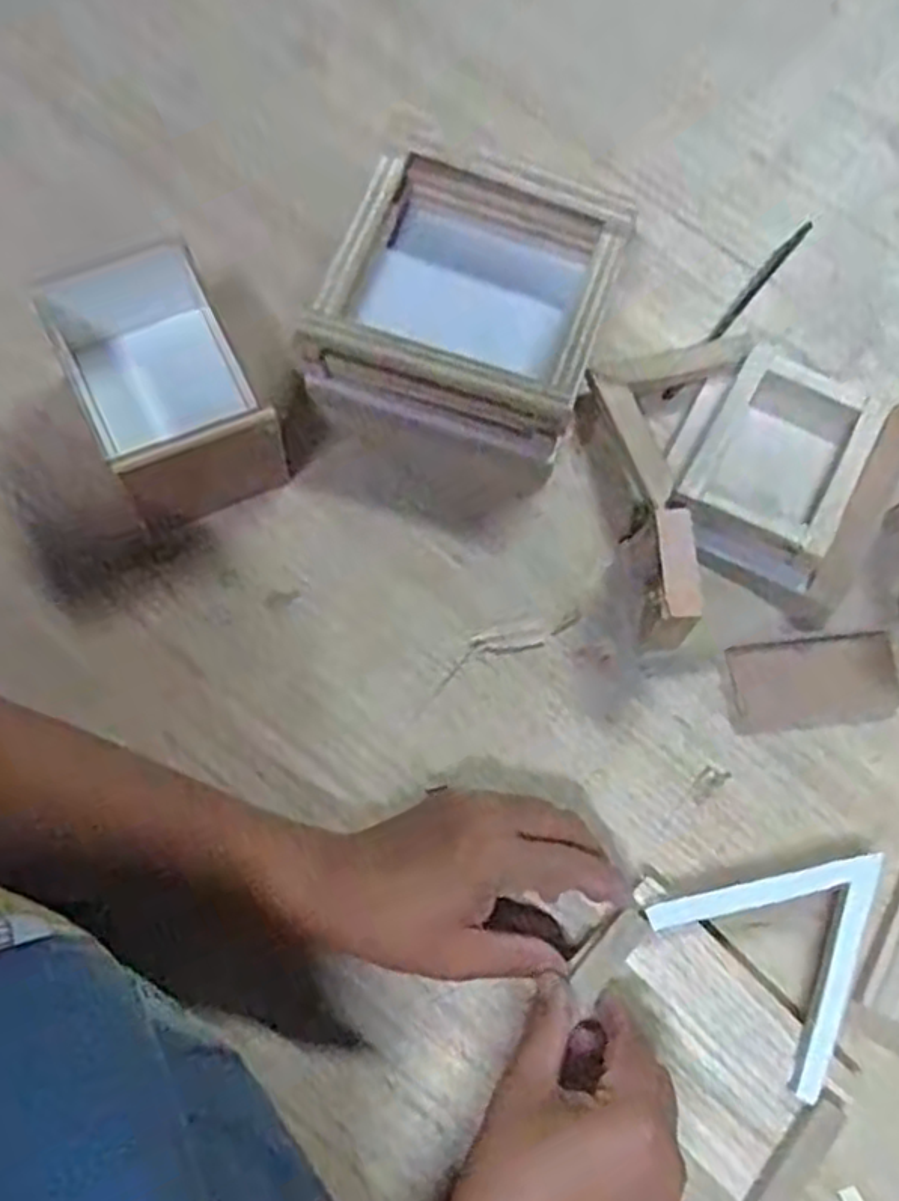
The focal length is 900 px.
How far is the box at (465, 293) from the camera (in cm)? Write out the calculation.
Edges: (499, 165), (416, 432)
Physical size ≈ 14.9 cm
Size in the image = √((499 - 416)² + (432 - 165)²) = 280 px
Depth = focal length × physical size / size in the image = 900 × 14.9 / 280 = 47.9 cm
